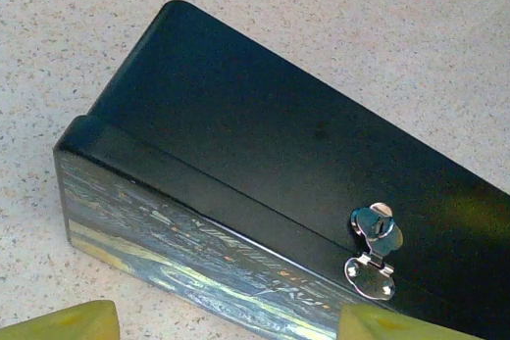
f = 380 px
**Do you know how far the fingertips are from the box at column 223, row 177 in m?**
0.058

